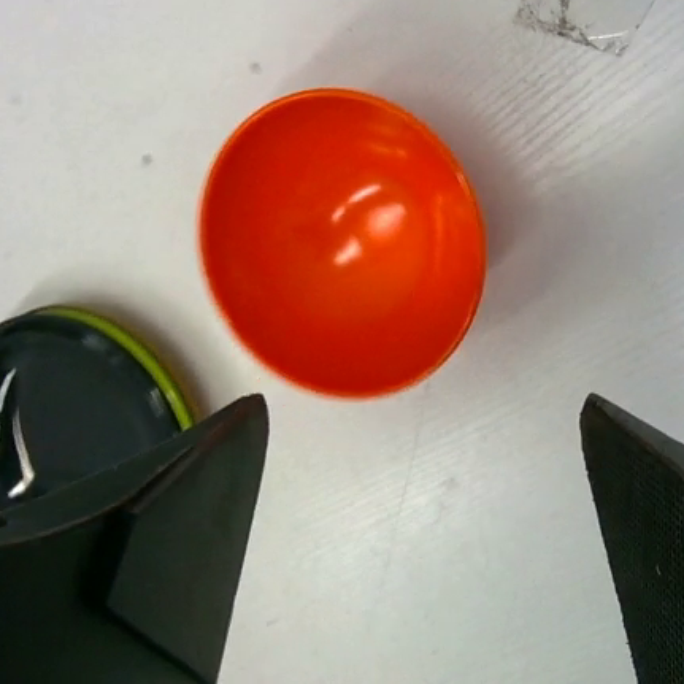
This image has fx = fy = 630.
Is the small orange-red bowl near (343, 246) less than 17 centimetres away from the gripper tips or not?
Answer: yes
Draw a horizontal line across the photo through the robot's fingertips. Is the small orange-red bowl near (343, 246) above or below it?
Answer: above
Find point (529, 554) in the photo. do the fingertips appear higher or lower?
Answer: higher
